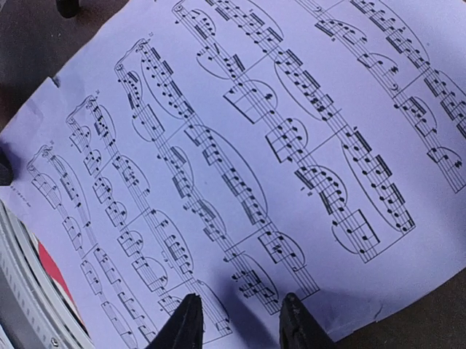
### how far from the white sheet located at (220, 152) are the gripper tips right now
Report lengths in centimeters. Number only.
6.4

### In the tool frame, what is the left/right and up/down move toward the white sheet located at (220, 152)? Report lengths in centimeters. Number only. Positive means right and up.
-0.8, 5.4

